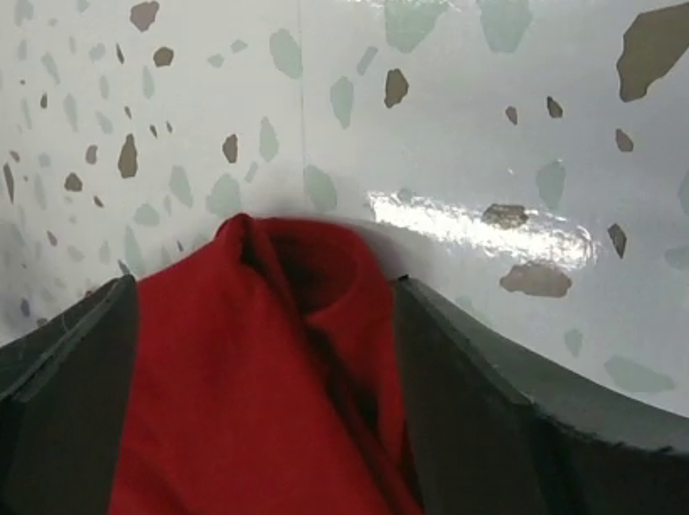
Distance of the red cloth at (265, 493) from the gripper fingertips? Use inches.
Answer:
6.1 inches
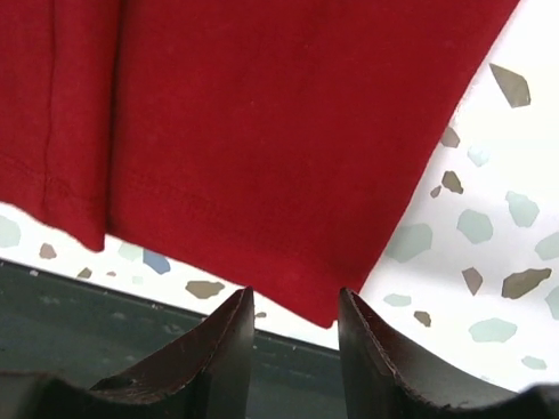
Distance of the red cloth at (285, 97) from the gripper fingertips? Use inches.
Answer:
2.8 inches
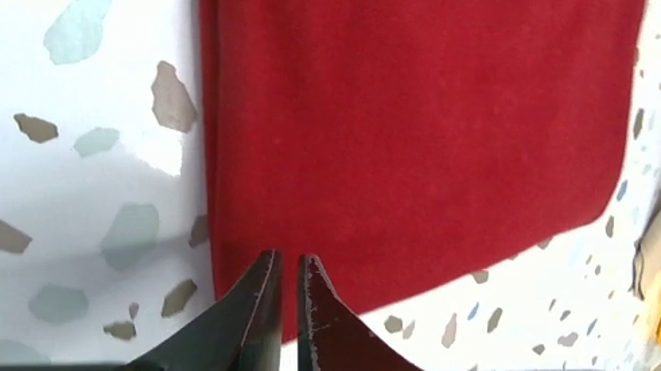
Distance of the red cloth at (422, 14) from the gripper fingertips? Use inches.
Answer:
4.3 inches
